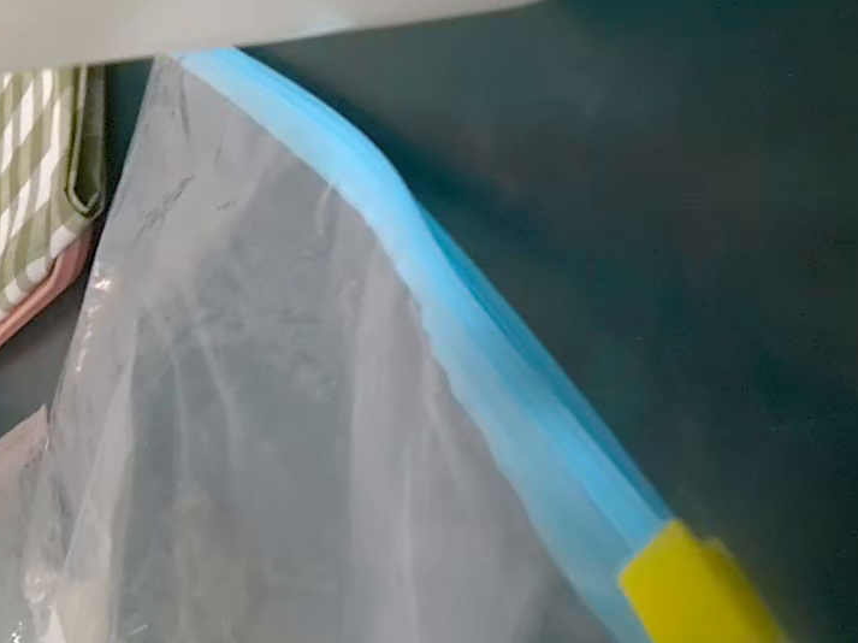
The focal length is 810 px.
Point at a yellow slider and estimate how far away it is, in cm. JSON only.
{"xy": [698, 619], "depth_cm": 10.5}
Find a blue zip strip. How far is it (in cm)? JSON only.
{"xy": [493, 344], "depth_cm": 13.8}
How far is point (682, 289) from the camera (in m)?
0.121
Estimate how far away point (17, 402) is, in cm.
46.5
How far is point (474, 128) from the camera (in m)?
0.155
